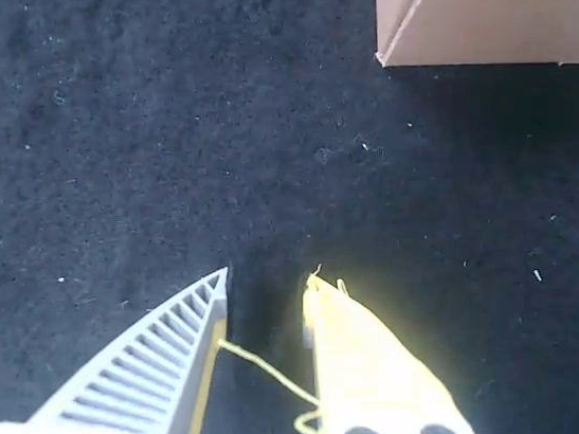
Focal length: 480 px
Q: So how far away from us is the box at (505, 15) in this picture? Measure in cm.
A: 10.9 centimeters
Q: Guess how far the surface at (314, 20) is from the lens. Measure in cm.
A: 14.0 centimeters
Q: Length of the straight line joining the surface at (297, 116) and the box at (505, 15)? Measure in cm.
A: 5.7 centimeters
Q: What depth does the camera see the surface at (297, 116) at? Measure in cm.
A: 13.9 centimeters
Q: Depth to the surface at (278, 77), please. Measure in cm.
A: 14.0 centimeters
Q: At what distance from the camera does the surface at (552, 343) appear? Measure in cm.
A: 13.4 centimeters
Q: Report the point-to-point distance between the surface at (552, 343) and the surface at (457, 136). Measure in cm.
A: 6.3 centimeters
